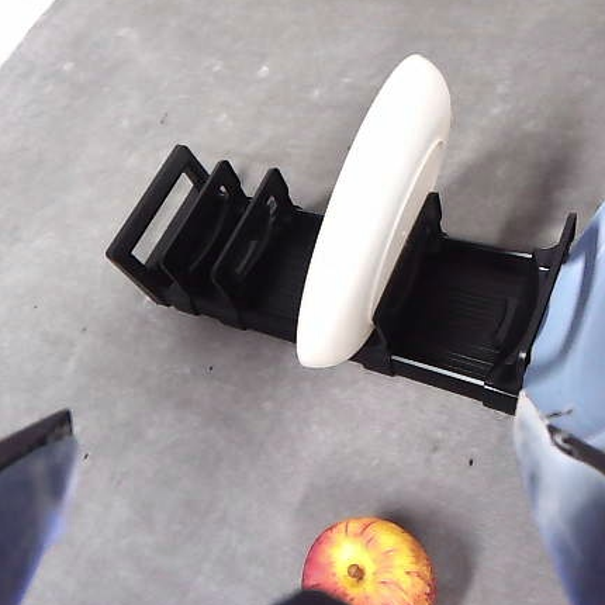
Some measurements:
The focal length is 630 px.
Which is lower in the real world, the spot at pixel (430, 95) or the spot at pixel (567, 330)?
It's the spot at pixel (567, 330).
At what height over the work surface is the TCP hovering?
The tips are 0.295 m up.
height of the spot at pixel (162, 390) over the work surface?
It's 0.000 m up.
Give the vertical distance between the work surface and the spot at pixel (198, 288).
It's 0.020 m up.
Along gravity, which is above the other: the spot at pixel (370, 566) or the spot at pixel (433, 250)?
The spot at pixel (370, 566) is higher.
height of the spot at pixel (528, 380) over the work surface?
Its height is 0.027 m.
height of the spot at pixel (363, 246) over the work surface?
Its height is 0.162 m.
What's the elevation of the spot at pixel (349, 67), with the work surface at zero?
Its height is 0.000 m.
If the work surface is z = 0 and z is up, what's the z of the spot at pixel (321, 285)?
Its height is 0.162 m.
